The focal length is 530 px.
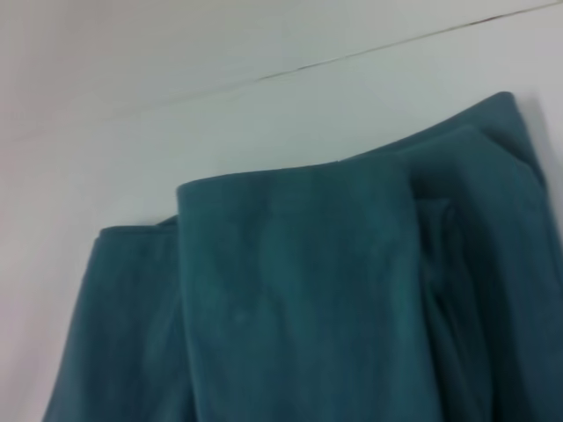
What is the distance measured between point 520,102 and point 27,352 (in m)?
0.338

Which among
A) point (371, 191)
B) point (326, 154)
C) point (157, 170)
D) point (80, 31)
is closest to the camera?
point (371, 191)

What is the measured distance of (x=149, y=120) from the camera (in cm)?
41.4

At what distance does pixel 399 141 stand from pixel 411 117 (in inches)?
0.61

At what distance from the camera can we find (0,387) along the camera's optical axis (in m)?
0.361

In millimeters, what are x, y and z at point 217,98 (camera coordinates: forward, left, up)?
(381, 49, 83)

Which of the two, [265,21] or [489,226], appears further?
[265,21]

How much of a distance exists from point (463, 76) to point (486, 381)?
0.157 m

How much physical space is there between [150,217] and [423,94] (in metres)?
0.192

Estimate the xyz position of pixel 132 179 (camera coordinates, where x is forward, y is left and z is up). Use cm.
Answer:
(39.0, 11.3, 2.5)

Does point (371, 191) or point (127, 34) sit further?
point (127, 34)

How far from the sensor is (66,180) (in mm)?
438

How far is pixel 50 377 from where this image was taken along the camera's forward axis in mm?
337

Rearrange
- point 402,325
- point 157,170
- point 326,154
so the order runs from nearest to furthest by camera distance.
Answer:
point 402,325 → point 326,154 → point 157,170

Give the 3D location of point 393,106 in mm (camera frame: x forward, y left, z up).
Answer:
(293, -58, 59)

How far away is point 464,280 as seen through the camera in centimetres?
21.3

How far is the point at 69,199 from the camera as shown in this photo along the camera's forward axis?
423 mm

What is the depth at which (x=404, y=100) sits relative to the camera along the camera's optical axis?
0.955 feet

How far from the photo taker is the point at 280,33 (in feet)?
1.236

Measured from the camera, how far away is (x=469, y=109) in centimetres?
26.4

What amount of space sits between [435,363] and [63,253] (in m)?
0.298

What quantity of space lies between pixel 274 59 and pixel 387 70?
3.61 inches

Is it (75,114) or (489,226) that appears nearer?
(489,226)
